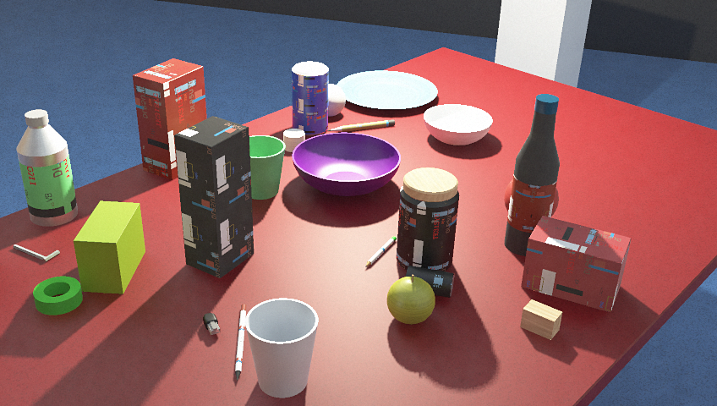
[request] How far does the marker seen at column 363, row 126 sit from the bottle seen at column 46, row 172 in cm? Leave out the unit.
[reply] 58.7
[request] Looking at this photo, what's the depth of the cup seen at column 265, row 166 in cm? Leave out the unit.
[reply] 125.5
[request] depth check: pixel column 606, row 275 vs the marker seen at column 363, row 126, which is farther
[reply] marker seen at column 363, row 126
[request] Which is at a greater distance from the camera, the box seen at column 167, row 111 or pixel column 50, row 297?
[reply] box seen at column 167, row 111
